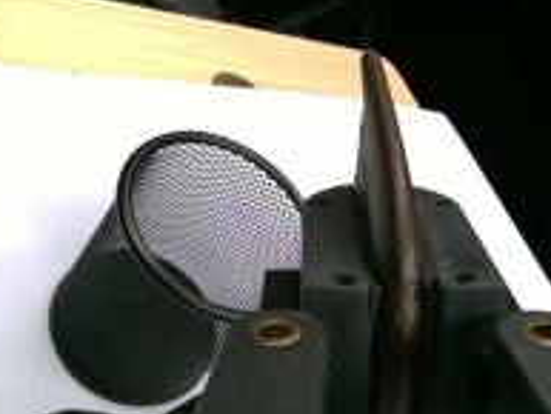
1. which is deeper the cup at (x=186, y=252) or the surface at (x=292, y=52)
I'd go with the surface at (x=292, y=52).
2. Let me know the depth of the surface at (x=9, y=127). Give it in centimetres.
The surface at (x=9, y=127) sits about 34.7 centimetres away.
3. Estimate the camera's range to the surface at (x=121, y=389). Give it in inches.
11.1 inches from the camera.
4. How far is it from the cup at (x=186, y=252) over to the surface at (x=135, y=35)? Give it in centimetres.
That's roughly 24.4 centimetres.
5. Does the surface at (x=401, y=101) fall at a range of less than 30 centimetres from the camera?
no
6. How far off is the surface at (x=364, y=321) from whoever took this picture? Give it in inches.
Around 3.2 inches.
